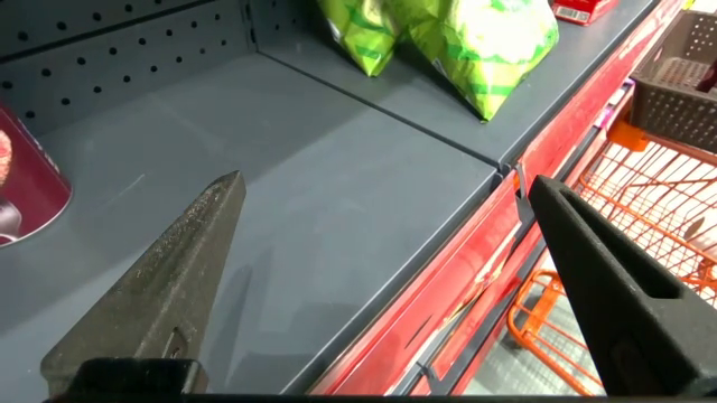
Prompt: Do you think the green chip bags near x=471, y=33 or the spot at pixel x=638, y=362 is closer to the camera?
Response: The spot at pixel x=638, y=362 is closer.

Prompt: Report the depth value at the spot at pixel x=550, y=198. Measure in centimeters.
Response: 11.2cm.

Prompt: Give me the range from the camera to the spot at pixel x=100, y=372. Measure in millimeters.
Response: About 61mm.

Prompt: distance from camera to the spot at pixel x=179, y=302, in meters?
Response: Roughly 0.080m from the viewpoint.

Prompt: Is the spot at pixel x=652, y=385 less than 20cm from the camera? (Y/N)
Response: Y.

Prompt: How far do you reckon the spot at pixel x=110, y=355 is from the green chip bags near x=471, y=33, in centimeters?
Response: Around 32.2cm, point to point.

